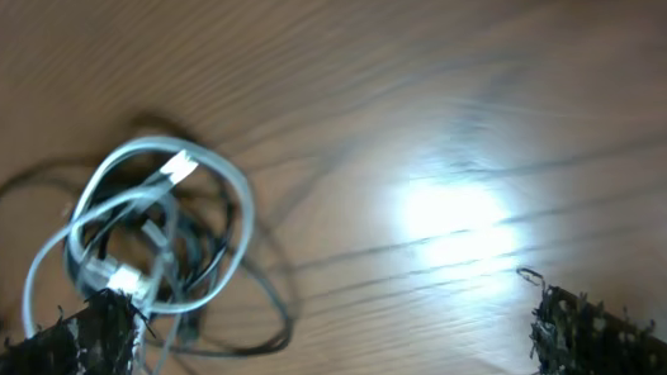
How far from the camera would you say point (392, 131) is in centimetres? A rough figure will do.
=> Around 19 centimeters.
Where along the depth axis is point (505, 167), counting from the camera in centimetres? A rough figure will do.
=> Around 19 centimeters.
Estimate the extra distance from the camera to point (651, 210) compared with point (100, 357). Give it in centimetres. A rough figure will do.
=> Around 9 centimeters.
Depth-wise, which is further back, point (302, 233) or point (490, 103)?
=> Point (302, 233).
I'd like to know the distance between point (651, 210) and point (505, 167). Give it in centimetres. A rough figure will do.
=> Around 6 centimeters.
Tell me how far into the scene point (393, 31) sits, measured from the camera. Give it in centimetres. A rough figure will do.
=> Around 18 centimeters.
